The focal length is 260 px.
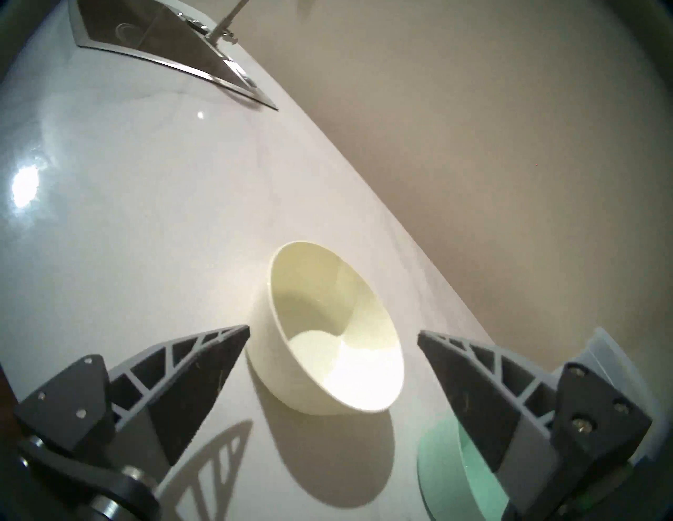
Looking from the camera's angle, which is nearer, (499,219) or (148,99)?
(148,99)

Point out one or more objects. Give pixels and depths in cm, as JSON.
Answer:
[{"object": "cream bowl", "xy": [327, 339], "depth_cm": 20.9}]

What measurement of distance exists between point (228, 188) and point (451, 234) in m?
0.974

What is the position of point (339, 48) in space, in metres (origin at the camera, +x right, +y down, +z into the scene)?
(0.021, -0.855, 0.932)

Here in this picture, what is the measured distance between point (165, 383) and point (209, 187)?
19.3cm

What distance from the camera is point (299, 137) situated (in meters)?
0.548

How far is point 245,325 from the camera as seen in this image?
0.361 feet

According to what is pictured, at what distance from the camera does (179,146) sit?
0.218 meters

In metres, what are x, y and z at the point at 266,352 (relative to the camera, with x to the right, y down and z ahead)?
(-0.034, 0.046, 0.125)

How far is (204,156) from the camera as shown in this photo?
0.782 feet

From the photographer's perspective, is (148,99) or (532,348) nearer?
(148,99)

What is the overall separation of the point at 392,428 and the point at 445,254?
963mm

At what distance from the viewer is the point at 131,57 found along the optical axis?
241 millimetres

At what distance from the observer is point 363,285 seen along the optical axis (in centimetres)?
21.1

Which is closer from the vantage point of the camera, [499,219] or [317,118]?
[499,219]

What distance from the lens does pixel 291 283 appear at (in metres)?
0.201

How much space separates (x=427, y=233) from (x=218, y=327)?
1.022m

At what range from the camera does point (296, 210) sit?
31.6 cm
